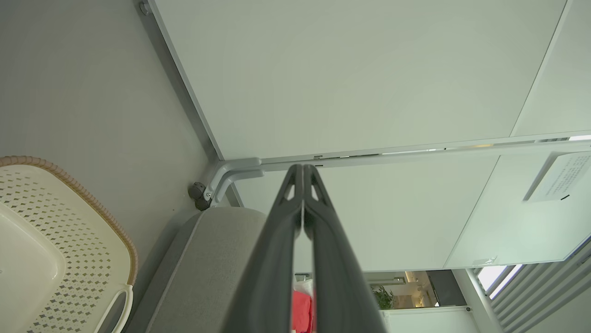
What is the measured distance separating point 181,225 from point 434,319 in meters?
4.624

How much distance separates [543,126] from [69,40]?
1463 millimetres

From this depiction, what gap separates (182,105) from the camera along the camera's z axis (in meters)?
0.849

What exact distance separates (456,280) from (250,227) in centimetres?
500.9

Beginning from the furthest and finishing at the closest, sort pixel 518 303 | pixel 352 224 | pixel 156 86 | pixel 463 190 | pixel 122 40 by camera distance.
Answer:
1. pixel 518 303
2. pixel 352 224
3. pixel 463 190
4. pixel 156 86
5. pixel 122 40

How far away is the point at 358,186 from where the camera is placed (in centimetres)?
104.2

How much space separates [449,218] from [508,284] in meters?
3.323

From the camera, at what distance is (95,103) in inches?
20.37

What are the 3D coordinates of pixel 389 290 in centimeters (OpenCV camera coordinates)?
(185.4, 257.4, 441.2)

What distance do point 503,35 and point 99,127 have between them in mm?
1105

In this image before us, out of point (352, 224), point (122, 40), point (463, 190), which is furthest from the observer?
point (352, 224)

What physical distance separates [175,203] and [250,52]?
1.822ft

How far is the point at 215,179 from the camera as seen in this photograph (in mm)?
918

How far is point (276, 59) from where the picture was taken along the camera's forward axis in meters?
0.710

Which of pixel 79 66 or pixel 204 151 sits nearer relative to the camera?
pixel 79 66

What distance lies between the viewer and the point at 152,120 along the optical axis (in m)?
0.692

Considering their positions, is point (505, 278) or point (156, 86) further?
point (505, 278)

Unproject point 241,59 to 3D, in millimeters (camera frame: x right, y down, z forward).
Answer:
(-171, -319, 716)

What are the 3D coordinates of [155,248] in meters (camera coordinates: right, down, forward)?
(-0.416, 0.263, 0.662)

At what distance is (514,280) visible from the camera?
2.988m

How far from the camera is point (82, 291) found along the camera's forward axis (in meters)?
0.392

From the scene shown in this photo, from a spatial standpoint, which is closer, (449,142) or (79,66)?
(79,66)

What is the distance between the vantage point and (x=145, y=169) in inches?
25.68
